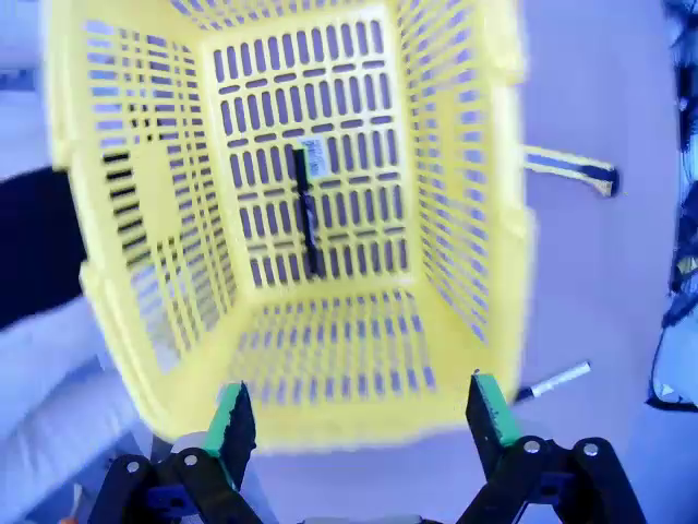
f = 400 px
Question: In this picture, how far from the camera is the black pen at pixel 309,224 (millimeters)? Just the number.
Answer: 373

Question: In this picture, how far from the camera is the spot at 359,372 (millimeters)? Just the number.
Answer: 285

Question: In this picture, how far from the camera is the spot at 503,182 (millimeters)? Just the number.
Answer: 191

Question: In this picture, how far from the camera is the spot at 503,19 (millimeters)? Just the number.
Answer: 154

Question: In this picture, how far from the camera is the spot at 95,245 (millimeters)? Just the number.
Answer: 207

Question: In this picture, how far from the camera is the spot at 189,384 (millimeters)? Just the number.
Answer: 278

